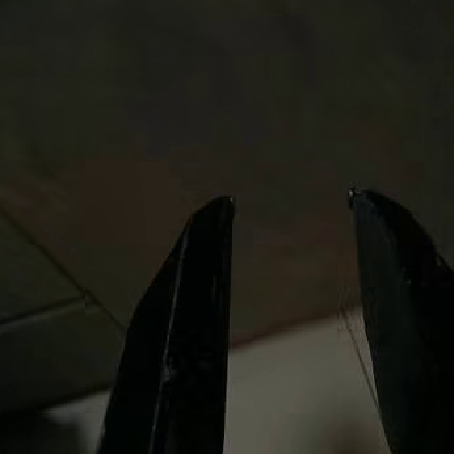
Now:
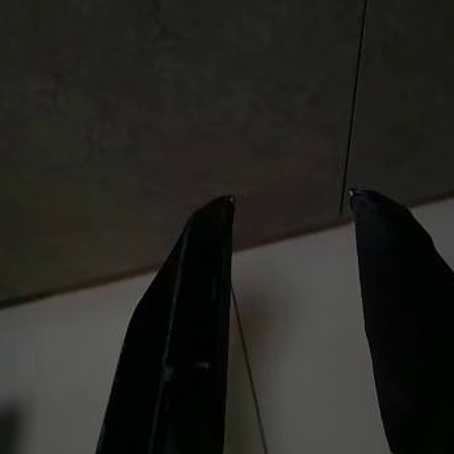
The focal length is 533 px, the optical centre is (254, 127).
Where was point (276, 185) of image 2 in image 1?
hidden
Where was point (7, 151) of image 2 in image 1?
[173, 216]
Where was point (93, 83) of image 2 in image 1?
[250, 150]
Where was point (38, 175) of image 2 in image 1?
hidden
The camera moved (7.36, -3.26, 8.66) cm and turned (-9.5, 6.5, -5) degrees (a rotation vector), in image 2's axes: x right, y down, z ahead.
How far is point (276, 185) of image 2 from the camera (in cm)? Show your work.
Match in image 1: hidden, so can't triangulate
Depth by eye ≈ 68.5 cm
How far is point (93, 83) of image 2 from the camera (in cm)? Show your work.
Match in image 1: (250, 150)
Lens distortion: small
Without the rotation = (250, 150) rotated by (9.5, -6.5, 5) degrees = (191, 58)
Disparity in x = 191 - 93 = 98 px
Pixels from centre = 191 - 254 = -63 px
Depth = (focal length · move right - pixels from centre · move ahead) / disparity = (533 · 7.36 - (-63) · 8.66) / 98 = (3922.88 - (-545.58)) / 98 = 4468.46 / 98 = 45.6 cm
